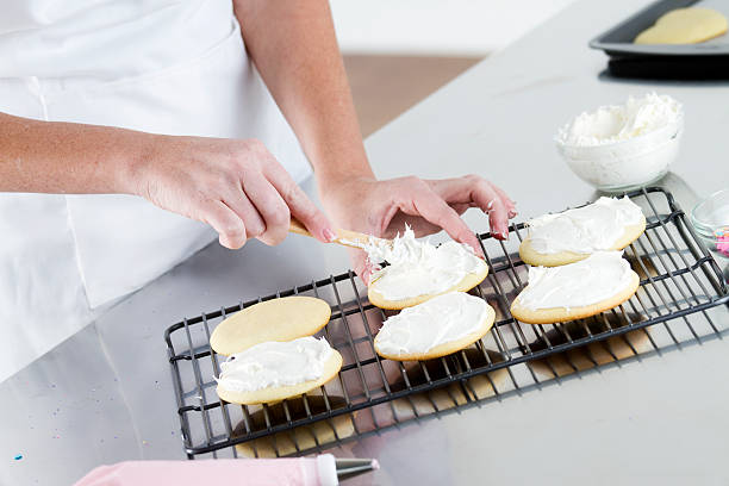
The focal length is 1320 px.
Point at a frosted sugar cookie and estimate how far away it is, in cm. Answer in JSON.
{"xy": [278, 371], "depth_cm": 94.4}
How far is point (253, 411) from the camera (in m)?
0.956
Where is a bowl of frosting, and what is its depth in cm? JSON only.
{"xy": [623, 142], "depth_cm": 111.5}
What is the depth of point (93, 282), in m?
1.181
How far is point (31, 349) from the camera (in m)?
1.175
